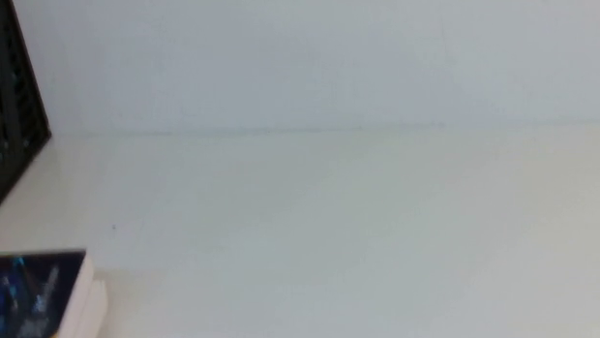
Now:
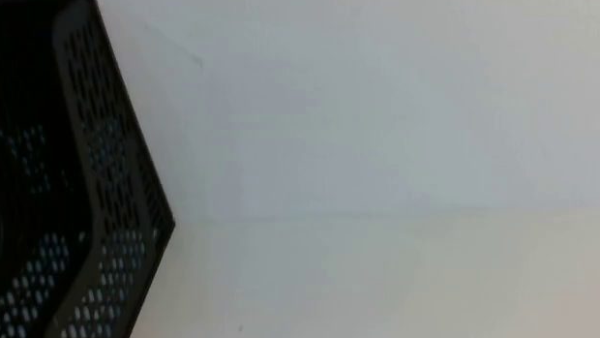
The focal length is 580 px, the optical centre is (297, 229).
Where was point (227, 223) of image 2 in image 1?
[112, 139]
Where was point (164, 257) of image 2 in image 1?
[32, 164]
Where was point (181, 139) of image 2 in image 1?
[62, 33]
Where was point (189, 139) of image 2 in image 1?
[71, 33]
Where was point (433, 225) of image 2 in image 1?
[334, 145]
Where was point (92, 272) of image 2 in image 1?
out of view
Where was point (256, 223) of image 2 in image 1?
[145, 139]
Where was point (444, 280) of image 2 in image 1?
[342, 187]
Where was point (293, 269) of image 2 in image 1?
[181, 177]
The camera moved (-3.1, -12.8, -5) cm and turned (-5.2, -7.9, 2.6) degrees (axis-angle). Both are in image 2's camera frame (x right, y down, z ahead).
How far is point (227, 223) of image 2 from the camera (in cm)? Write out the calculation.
In image 1: (112, 139)
Lens distortion: small
Without the rotation = (112, 139) rotated by (5.2, 7.9, -2.6) degrees = (190, 95)
Shift in y = 95 - 223 = -128 px
Pixels from centre = 95 - 229 = -134 px
Depth = (focal length · move down - pixels from centre · move ahead) / shift = (580 · (-12.8) - (-134) · (-5)) / (-128) = (-7424 - 670) / (-128) = -8094 / (-128) = 63.2 cm
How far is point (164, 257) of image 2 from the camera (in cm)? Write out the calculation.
In image 1: (32, 164)
Lens distortion: small
Without the rotation = (32, 164) rotated by (5.2, 7.9, -2.6) degrees = (117, 125)
Shift in y = 125 - 257 = -132 px
Pixels from centre = 125 - 229 = -104 px
Depth = (focal length · move down - pixels from centre · move ahead) / shift = (580 · (-12.8) - (-104) · (-5)) / (-132) = (-7424 - 520) / (-132) = -7944 / (-132) = 60.2 cm
